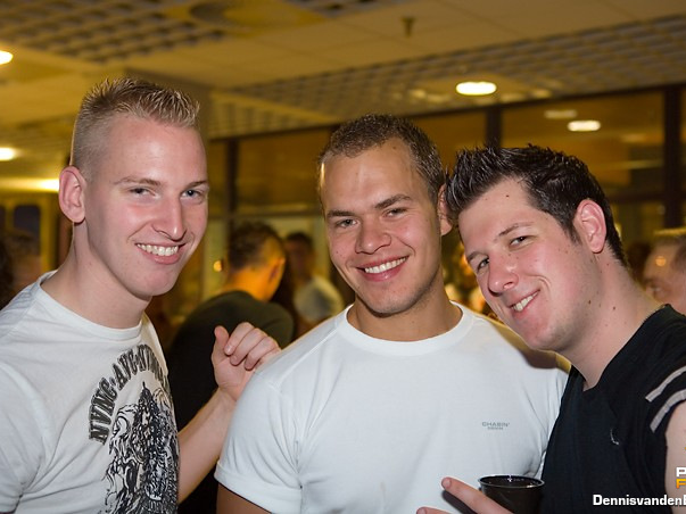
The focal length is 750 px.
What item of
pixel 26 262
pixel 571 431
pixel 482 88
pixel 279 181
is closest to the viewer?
pixel 571 431

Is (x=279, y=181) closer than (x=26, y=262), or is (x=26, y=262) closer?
(x=26, y=262)

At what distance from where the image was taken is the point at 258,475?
6.11 ft

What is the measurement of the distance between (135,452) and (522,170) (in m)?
1.10

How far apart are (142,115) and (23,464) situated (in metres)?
0.79

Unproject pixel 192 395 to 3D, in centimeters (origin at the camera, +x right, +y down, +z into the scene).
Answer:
(-69, 64, 348)

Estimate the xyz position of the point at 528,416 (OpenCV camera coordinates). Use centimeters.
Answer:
(48, 41, 192)

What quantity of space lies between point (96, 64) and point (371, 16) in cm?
256

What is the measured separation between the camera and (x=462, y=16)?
5000 mm

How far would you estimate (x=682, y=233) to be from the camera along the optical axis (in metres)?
2.99

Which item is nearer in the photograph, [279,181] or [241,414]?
[241,414]

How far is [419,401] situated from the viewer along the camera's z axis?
6.21ft

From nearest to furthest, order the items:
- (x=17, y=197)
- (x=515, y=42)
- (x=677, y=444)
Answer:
(x=677, y=444) < (x=515, y=42) < (x=17, y=197)

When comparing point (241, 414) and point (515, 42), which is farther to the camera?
point (515, 42)

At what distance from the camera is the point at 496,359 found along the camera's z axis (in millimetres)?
1998

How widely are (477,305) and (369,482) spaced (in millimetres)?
3945

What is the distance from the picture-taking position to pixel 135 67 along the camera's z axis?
6487 mm

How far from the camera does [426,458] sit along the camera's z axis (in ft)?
6.05

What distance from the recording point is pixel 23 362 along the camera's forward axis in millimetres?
1536

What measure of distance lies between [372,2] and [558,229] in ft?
11.7

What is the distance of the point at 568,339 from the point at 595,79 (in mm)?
5767

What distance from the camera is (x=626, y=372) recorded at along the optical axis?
1521 millimetres

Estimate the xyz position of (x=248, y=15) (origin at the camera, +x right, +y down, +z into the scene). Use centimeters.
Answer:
(-62, -158, 493)
